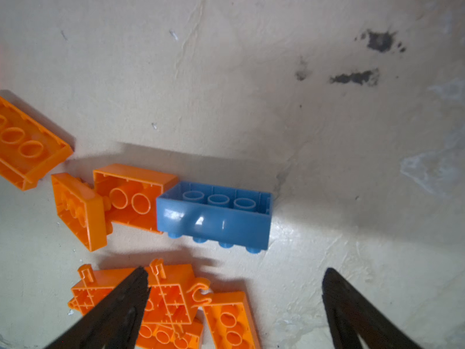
Input: quick one: wrist camera frame, up or down for the fingers to point at the orange brick near <134, 197>
Output: Up
Input: Which way is the orange brick near <134, 197>, left or right of the gripper jaws?
Output: Left
Input: How much reach is still needed along the approach axis to get level with the orange brick near <134, 197>? Use cm. A rough figure will do.
Output: About 4 cm
